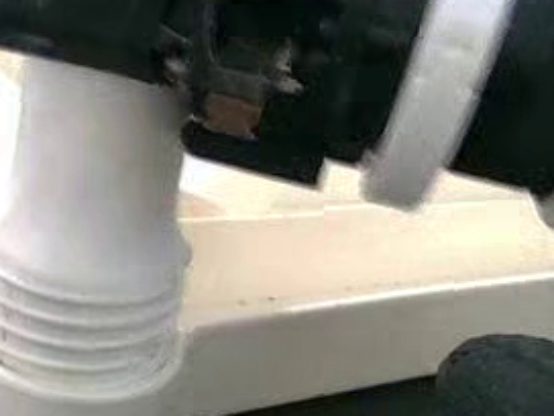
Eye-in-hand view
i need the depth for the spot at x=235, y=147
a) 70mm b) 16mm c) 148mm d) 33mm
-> c
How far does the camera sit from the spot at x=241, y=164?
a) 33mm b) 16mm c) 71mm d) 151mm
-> d
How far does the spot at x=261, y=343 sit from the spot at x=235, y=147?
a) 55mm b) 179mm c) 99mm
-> c
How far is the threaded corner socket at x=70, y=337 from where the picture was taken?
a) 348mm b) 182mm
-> b
